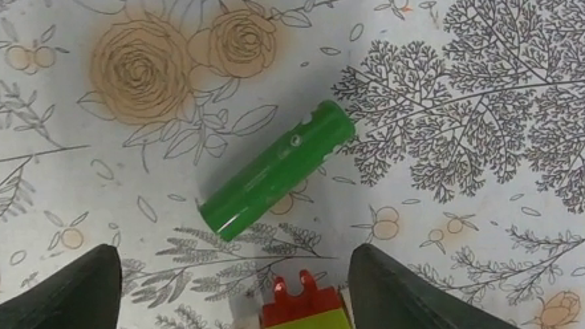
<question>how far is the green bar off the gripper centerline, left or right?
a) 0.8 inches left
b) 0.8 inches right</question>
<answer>b</answer>
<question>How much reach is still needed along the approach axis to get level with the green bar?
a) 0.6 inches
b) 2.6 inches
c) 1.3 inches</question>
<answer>b</answer>
